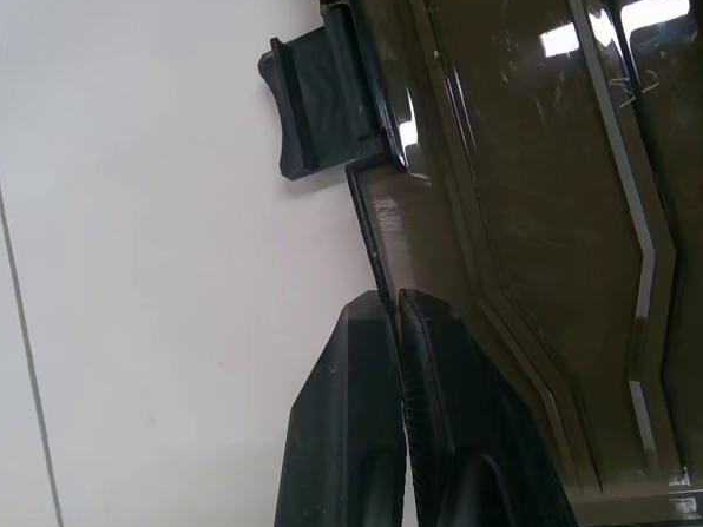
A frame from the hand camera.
From where this photo was taken, how far away is the spot at 291,153? Round it. -> 12 centimeters
The spot at 563,184 is how far from the camera? Round it. -> 10 centimeters
In this image, which is closer: the spot at 540,61 or the spot at 263,206? -> the spot at 540,61
